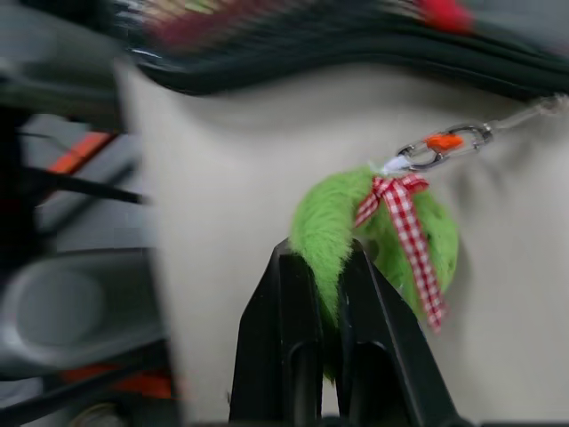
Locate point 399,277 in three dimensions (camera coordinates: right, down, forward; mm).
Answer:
(37, 20, 108)

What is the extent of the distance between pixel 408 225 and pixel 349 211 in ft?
0.080

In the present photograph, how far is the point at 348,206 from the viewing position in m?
0.086

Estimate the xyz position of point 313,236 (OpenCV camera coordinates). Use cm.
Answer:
(0.8, 0.5, 7.9)

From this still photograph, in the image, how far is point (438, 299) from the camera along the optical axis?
0.353 feet

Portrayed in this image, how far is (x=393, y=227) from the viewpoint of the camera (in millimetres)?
105

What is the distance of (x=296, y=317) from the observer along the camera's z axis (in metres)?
0.065

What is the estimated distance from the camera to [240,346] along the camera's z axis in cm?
6.4

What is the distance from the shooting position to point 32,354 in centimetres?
26.5

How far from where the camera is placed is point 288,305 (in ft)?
0.217

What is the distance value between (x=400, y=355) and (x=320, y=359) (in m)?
0.014

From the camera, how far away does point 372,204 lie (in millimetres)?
101

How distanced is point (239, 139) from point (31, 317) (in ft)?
0.744

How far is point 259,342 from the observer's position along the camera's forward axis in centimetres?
6.4

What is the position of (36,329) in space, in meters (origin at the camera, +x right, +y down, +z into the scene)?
(-0.185, 0.089, 0.264)
